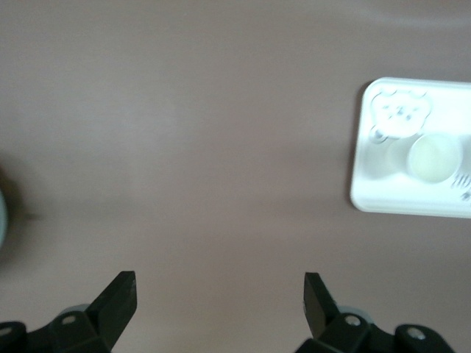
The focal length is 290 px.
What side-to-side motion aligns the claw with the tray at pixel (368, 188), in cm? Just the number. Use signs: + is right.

24

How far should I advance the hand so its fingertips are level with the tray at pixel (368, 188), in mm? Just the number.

331

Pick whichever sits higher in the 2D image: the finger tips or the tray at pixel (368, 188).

the tray at pixel (368, 188)

